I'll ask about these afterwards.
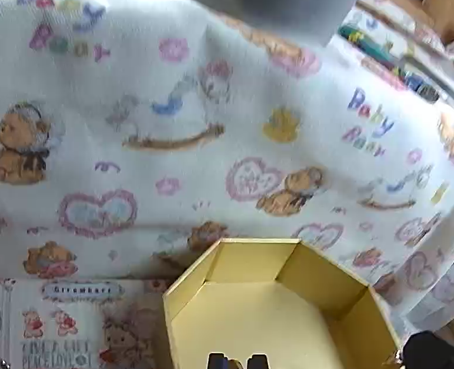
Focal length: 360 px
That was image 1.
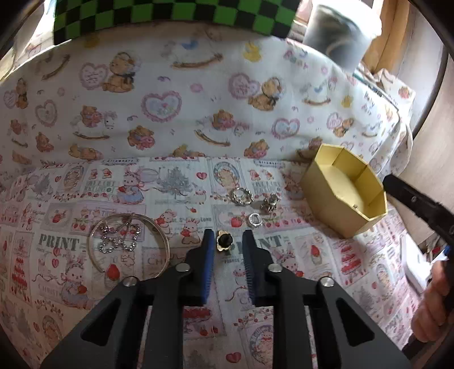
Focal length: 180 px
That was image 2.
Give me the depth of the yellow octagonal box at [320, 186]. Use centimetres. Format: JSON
{"estimate_cm": 16.6}
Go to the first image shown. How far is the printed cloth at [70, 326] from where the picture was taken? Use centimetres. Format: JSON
{"estimate_cm": 15.7}
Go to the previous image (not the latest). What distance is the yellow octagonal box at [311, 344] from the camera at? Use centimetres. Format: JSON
{"estimate_cm": 19.3}
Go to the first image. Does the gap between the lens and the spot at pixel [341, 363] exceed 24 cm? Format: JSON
{"estimate": false}
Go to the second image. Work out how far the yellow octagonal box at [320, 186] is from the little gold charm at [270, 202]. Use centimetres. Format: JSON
{"estimate_cm": 5.9}
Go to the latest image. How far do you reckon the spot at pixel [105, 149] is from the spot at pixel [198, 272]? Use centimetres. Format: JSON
{"estimate_cm": 16.2}
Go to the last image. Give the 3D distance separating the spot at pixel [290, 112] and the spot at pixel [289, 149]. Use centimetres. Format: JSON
{"estimate_cm": 5.9}
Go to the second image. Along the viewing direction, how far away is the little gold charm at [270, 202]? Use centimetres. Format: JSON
{"estimate_cm": 16.8}
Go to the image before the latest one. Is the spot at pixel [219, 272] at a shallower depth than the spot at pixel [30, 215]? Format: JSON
{"estimate": false}
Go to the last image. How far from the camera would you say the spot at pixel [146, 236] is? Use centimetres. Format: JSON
{"estimate_cm": 12.4}
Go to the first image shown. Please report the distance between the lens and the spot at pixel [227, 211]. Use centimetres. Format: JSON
{"estimate_cm": 18.2}
